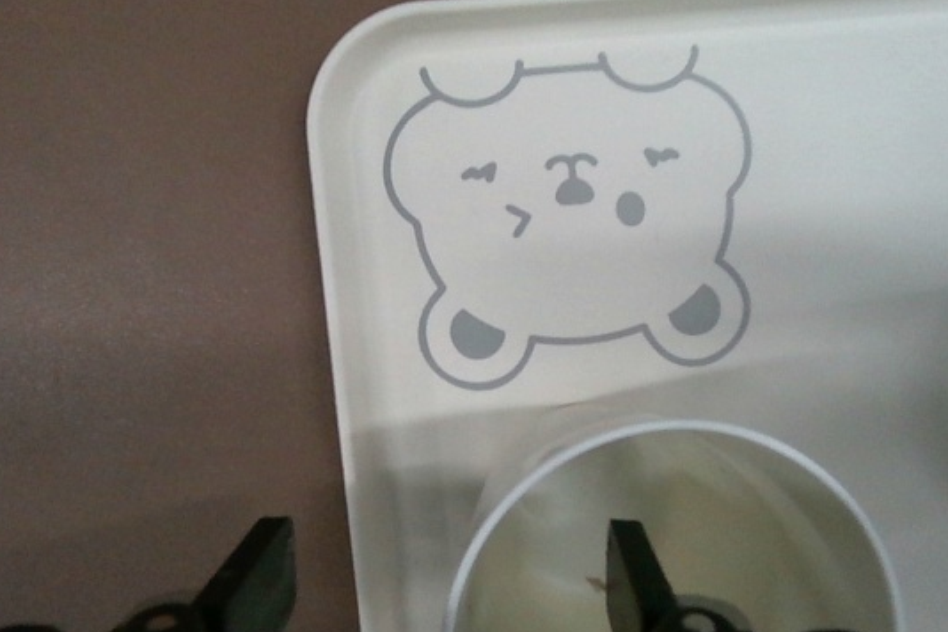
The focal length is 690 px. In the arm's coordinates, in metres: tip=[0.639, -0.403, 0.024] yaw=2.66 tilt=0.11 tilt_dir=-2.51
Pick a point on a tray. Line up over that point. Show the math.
Tray: at (753, 203)
Where the gripper would land: (448, 569)
Gap right in the picture ≈ 0.087 m
Gap up in the picture ≈ 0.092 m
Picture right, in the arm's axes = (cos(yaw), sin(yaw)) = (cos(2.66), sin(2.66)) = (-0.886, 0.463)
Picture up, in the arm's axes = (-sin(yaw), cos(yaw)) = (-0.463, -0.886)
Move = gap right × picture right + gap up × picture up = 0.087 × (-0.886, 0.463) + 0.092 × (-0.463, -0.886) = (-0.120, -0.041) m
Goal = tip + move = (0.639, -0.403) + (-0.120, -0.041) = (0.519, -0.444) m
Distance to move = √((-0.120)² + (-0.041)²) = 0.127 m
Lined up to begin with (within 0.02 m)? 0.127 ≥ 0.02, so no
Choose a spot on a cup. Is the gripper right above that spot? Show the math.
Cup: at (753, 528)
Where the gripper would land: (448, 569)
Gap right in the picture ≈ 0.076 m
Gap up in the picture ≈ 0.006 m
Picture right, in the arm's axes = (cos(yaw), sin(yaw)) = (cos(2.66), sin(2.66)) = (-0.886, 0.463)
Picture up, in the arm's axes = (-sin(yaw), cos(yaw)) = (-0.463, -0.886)
Move = gap right × picture right + gap up × picture up = 0.076 × (-0.886, 0.463) + 0.006 × (-0.463, -0.886) = (-0.070, 0.030) m
Goal = tip + move = (0.639, -0.403) + (-0.070, 0.030) = (0.569, -0.373) m
Distance to move = √((-0.070)² + 0.030²) = 0.076 m
Lined up (within 0.02 m)? 0.076 ≥ 0.02, so no
